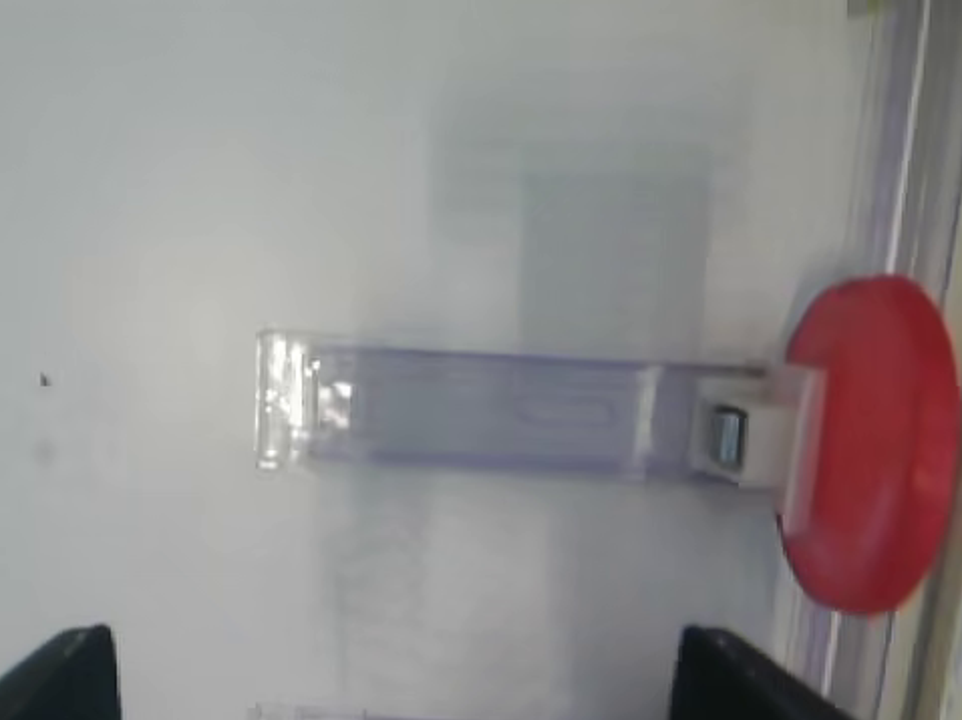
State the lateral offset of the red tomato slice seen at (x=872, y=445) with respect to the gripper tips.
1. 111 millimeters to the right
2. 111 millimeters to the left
1.
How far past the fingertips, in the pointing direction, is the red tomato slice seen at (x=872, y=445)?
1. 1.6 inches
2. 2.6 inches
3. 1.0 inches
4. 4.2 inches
4.
